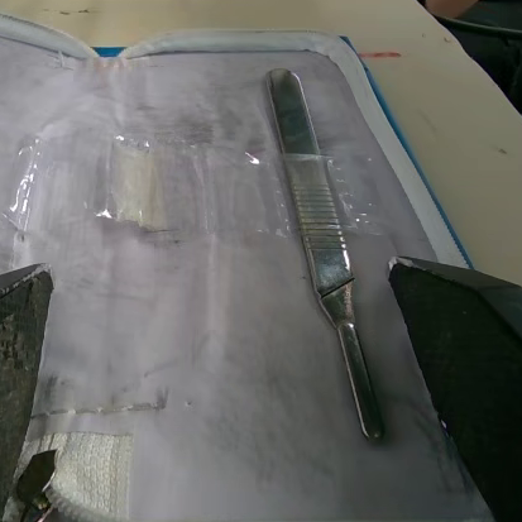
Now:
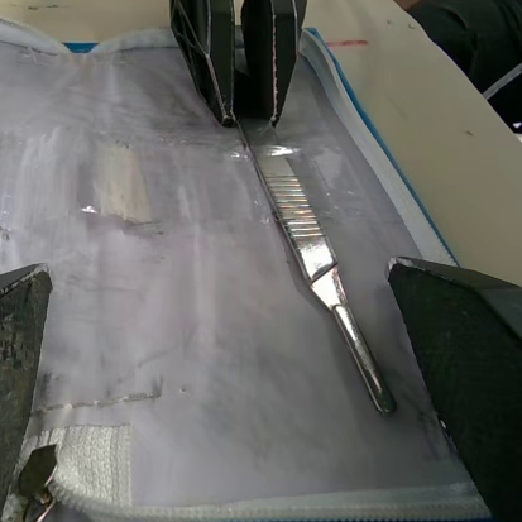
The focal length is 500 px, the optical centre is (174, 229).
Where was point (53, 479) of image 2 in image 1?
[51, 486]
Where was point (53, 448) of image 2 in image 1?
[53, 453]
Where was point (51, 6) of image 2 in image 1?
[82, 12]
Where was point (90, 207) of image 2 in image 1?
[106, 212]
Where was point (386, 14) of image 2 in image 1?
[421, 26]
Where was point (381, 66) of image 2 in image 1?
[413, 79]
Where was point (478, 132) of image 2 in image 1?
[514, 149]
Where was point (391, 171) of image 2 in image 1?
[419, 187]
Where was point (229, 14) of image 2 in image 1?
moved
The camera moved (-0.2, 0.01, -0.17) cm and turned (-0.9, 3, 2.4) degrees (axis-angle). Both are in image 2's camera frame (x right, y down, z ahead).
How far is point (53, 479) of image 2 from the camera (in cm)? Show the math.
Same point in image 1: (51, 486)
Lens distortion: small
Without the rotation = (51, 486) rotated by (0.9, -3, -2.4) degrees = (35, 485)
Shift in x = 35 - 53 = -18 px
Pixels from centre = 35 - 174 = -139 px
Depth = (focal length × move right - pixels from centre × move ahead) / shift = (500 × (-0.2) - (-139) × (-0.17)) / (-18) = (-100 - 23.63) / (-18) = -123.63 / (-18) = 6.9 cm
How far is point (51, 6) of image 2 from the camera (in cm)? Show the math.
Same point in image 1: (82, 12)
Lens distortion: small
Without the rotation = (82, 12) rotated by (0.9, -3, -2.4) degrees = (45, 5)
Shift in x = 45 - 51 = -6 px, too small to triangulate
Depth ≈ 18.8 cm
